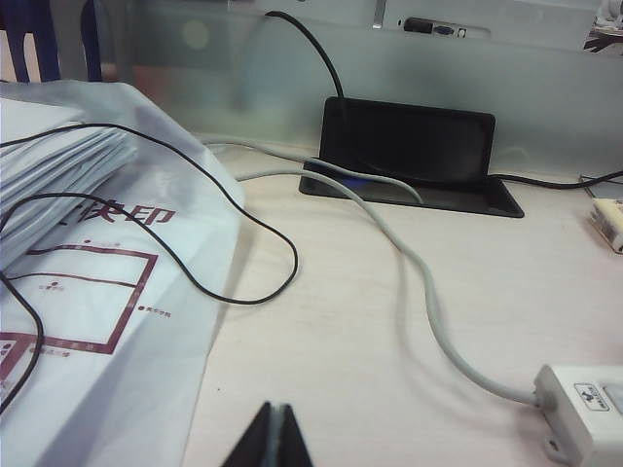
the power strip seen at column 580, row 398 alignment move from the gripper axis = 6.0 inches to the right; 4.7 inches down
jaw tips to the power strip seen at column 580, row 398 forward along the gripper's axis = 4.3 inches
